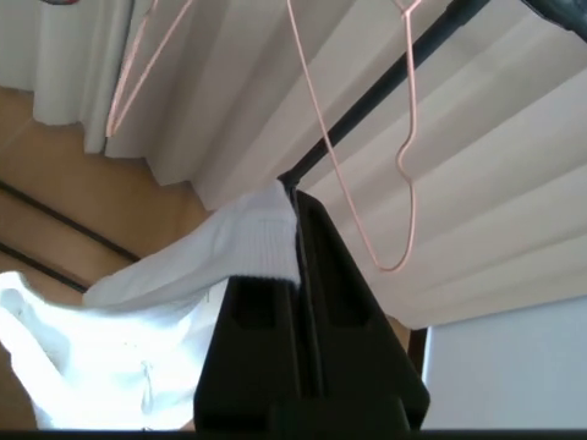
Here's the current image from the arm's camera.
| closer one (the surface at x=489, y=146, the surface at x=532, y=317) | surface at x=489, y=146 |
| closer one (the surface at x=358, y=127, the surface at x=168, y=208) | surface at x=358, y=127 |
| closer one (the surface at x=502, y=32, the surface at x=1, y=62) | surface at x=502, y=32 |
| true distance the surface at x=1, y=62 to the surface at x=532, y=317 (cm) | 180.6 |
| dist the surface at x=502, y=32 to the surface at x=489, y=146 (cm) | 25.3 |
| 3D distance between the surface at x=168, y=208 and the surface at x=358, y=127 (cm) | 74.2 |
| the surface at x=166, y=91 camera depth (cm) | 107.5 |
